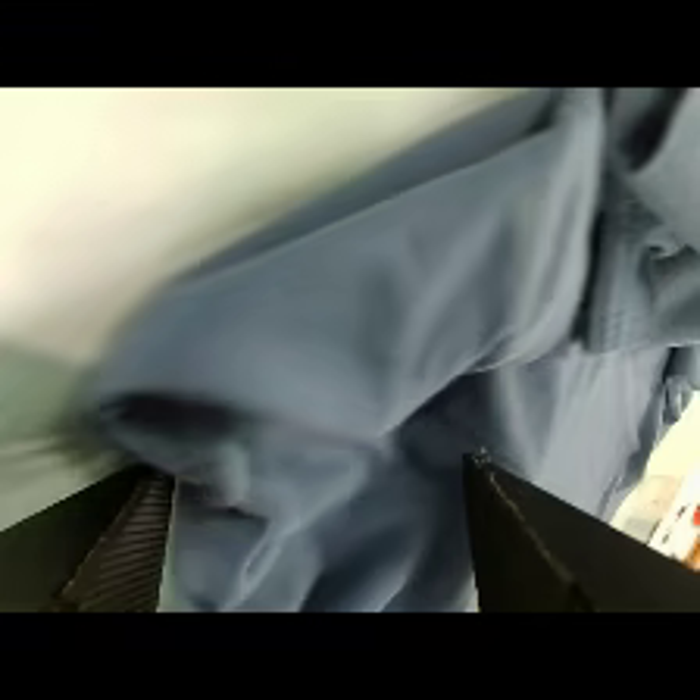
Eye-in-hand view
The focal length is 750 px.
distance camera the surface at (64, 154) 12.7 centimeters
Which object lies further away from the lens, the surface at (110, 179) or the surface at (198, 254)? the surface at (198, 254)
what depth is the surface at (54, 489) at 15.6 centimeters
